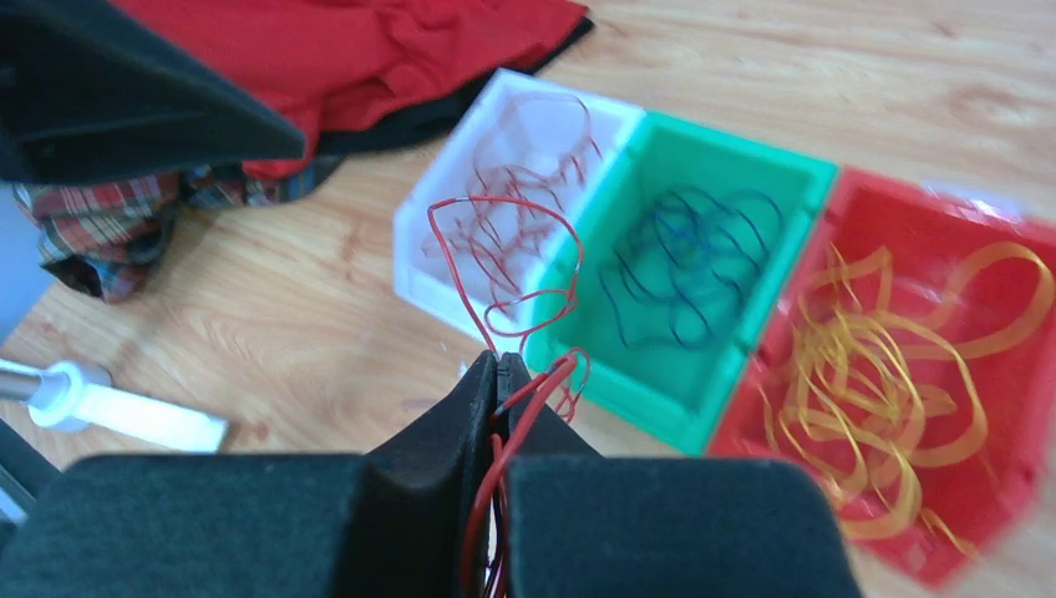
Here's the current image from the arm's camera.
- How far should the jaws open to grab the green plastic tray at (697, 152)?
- Maybe 12.0 centimeters.
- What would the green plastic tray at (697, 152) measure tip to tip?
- That's around 18.2 centimeters.
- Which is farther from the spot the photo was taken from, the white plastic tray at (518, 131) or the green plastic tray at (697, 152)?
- The white plastic tray is more distant.
